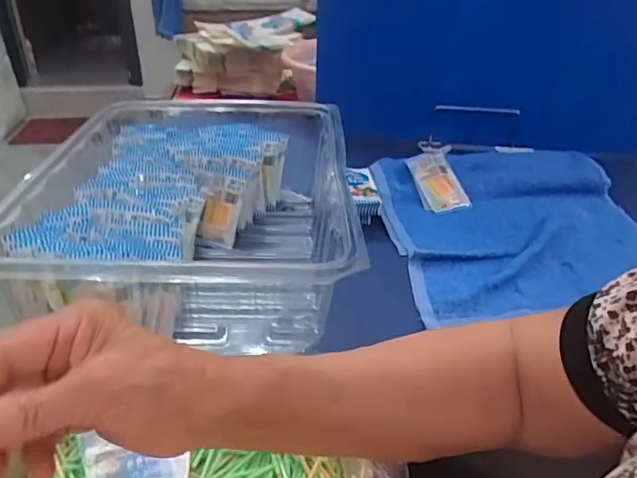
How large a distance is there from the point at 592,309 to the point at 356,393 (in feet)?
0.446

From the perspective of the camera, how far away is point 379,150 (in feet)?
3.691

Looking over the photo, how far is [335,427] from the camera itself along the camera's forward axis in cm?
30.0

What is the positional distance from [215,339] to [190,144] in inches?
12.59

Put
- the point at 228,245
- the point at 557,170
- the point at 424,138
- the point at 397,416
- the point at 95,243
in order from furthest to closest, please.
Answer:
the point at 424,138 > the point at 557,170 > the point at 228,245 > the point at 95,243 > the point at 397,416

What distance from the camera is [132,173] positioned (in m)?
0.671

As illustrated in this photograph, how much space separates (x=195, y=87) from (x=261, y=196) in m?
0.697

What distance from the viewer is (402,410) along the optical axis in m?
0.315

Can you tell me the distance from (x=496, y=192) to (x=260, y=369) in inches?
25.11

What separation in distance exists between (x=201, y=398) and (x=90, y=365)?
0.178 feet

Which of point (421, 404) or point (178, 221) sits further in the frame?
point (178, 221)

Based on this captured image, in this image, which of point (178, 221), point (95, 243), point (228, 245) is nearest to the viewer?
point (95, 243)

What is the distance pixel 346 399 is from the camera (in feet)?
0.985

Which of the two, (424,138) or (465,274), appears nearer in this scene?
(465,274)

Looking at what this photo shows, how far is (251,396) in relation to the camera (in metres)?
0.271

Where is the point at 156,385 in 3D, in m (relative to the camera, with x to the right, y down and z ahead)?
(-0.076, 0.068, 0.245)

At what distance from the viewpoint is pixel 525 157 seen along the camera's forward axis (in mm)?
892

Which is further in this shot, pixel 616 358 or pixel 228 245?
pixel 228 245

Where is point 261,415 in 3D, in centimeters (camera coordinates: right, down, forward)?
(-3.0, 9.2, 27.6)

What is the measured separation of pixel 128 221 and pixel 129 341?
319 millimetres

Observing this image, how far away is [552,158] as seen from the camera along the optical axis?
91.5 cm

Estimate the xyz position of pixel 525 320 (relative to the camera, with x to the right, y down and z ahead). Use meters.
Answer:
(0.133, 0.052, 0.354)

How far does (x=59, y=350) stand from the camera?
0.248 m
